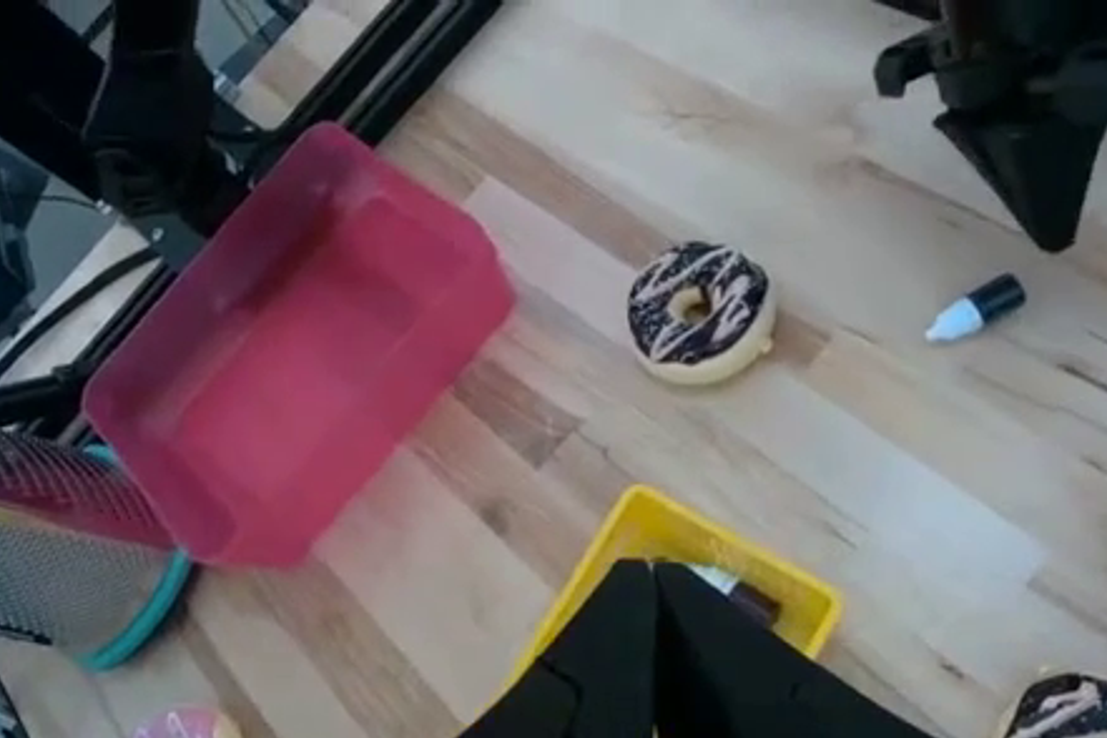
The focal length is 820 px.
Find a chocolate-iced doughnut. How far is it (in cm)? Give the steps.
Position in the image: (701, 292)
Edge pixels: (628, 312), (774, 312)
Size in pixels = 774 - 628 = 146 px
Physical size ≈ 8.0 cm
Depth = focal length * physical size / size in pixels = 820 * 8.0 / 146 = 44.9 cm
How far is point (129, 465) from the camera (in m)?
0.506
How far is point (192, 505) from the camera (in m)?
0.517
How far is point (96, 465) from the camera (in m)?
0.528
